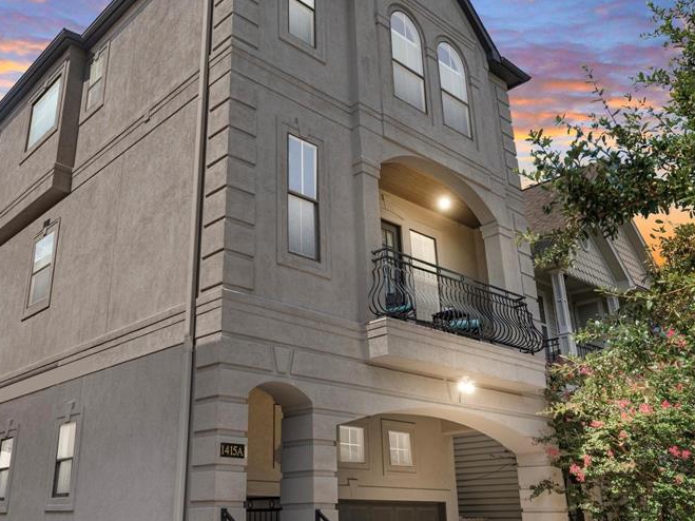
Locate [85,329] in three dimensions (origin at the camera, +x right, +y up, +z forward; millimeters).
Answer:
(-4320, -1143, 11084)

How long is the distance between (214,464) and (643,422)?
666cm

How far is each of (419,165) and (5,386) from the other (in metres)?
8.92

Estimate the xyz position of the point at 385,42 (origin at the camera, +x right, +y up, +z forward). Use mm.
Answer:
(684, 3996, 12618)

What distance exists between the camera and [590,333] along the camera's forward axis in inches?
474

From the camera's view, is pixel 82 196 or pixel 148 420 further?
pixel 82 196

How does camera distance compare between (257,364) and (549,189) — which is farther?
(549,189)

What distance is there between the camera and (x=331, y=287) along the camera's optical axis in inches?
393

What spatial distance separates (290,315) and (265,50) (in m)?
4.18

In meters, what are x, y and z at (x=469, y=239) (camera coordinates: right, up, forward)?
(2.71, 0.47, 15.78)

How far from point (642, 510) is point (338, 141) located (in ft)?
24.2

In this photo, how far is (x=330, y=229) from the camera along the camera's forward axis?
10.3 meters

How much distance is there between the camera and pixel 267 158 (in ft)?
32.0

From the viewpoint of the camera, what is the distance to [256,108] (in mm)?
9882

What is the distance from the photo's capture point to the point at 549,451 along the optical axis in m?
12.7

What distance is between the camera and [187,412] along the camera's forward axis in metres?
8.28

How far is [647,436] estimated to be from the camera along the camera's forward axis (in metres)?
11.1

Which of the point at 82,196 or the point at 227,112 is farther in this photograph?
the point at 82,196

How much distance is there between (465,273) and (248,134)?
723cm

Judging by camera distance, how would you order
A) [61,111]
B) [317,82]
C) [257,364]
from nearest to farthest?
[257,364] < [317,82] < [61,111]

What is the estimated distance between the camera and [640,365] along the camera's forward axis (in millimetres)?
11291

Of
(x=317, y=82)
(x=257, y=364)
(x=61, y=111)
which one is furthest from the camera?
(x=61, y=111)

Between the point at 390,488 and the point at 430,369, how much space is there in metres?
3.89
